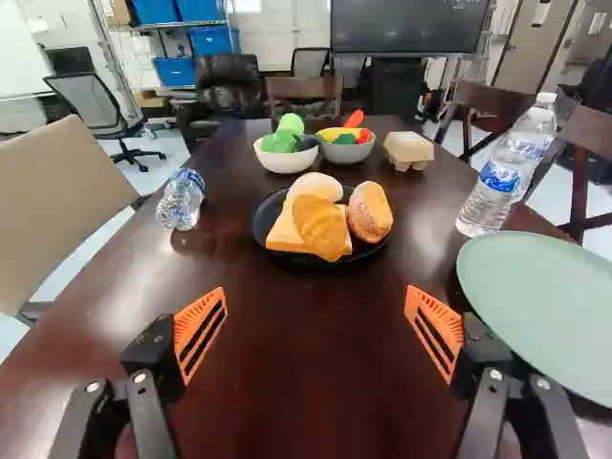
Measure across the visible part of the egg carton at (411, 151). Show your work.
Real span ≈ 11.6 cm
Opposite edges: (385, 151), (433, 151)
Span in pixels = 433 - 385 = 48 px
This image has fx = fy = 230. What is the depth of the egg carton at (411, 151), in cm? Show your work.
Depth = focal length · real span / span in pixels = 230 · 11.6 / 48 = 55.6 cm
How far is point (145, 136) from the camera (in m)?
3.392
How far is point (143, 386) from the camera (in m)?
0.096
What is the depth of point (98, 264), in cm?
33.3
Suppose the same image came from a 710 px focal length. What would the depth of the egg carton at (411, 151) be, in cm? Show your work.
Depth = focal length · real span / span in pixels = 710 · 11.6 / 48 = 171.6 cm
